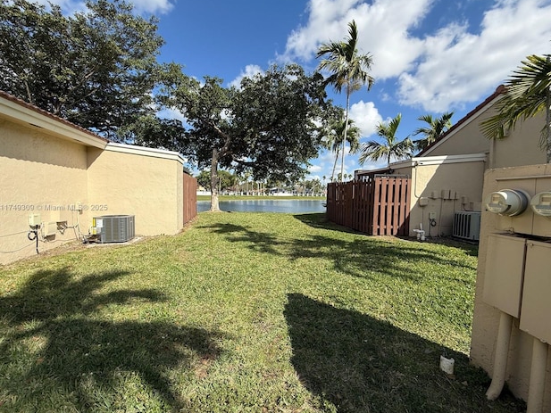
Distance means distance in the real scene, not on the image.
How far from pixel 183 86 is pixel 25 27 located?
22.9 ft

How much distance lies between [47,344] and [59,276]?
91.2 inches

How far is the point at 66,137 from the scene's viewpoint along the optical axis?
20.3ft

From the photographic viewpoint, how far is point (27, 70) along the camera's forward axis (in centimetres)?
1272

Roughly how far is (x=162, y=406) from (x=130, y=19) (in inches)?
694

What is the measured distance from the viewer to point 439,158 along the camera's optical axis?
7.88 metres

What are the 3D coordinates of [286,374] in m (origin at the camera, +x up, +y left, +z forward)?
(-1.36, -0.09, 2.04)

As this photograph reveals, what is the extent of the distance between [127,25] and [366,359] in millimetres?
17917

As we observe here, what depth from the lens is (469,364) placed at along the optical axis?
204cm

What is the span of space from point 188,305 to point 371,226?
21.1ft

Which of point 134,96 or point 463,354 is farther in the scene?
point 134,96

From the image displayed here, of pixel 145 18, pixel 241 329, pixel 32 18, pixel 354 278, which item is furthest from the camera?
pixel 145 18

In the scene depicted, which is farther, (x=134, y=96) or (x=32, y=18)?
(x=134, y=96)

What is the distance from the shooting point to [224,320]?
286 centimetres

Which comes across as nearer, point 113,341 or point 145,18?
point 113,341

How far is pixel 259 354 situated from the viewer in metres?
2.28

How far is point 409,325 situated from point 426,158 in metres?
6.64

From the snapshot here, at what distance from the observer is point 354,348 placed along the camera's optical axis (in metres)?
2.36

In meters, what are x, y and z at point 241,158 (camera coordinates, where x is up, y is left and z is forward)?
(3.38, 2.37, 17.83)

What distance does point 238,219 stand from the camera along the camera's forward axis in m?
11.9

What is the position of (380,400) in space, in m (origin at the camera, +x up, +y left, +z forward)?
(-1.36, -0.74, 1.75)

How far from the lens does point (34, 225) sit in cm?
542

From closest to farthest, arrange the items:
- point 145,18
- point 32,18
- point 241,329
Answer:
point 241,329 < point 32,18 < point 145,18
